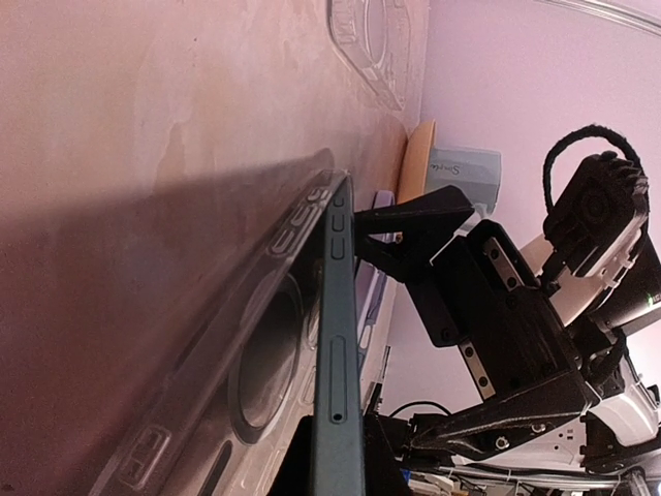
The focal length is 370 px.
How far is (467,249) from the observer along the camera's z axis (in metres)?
0.20

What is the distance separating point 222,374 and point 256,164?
5.6cm

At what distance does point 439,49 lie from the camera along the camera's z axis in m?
0.57

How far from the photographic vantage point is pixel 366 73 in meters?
0.18

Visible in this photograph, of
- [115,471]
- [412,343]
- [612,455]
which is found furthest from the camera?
[412,343]

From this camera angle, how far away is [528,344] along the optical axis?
16.1cm

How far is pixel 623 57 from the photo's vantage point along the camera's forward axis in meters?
0.46

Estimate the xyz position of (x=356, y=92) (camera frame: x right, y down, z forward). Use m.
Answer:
(0.013, -0.078, 0.170)

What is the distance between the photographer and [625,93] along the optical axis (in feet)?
1.56

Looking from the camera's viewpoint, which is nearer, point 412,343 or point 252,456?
point 252,456

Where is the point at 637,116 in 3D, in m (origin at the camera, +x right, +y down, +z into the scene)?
(0.565, -0.245, 0.475)

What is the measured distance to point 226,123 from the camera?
7.5 cm

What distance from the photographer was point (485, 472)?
0.70 meters

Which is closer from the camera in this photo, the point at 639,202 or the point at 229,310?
the point at 229,310

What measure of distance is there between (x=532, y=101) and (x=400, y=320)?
1.589 ft

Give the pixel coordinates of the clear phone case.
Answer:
(232, 389)

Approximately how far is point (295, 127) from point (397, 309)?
0.62 meters

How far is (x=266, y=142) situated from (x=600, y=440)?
0.54 meters
